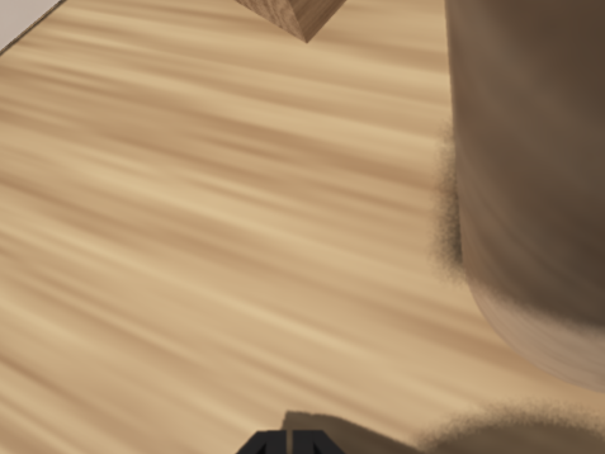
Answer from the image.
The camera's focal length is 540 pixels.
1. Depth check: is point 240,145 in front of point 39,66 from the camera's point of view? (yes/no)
Yes.
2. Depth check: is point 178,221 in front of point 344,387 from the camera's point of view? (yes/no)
No.
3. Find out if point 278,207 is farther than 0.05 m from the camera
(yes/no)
Yes.
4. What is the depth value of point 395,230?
0.100 m.
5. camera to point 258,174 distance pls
0.114 m.
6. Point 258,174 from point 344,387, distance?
0.047 m.
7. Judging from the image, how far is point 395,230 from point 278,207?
0.024 m.
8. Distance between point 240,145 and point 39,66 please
0.069 m.
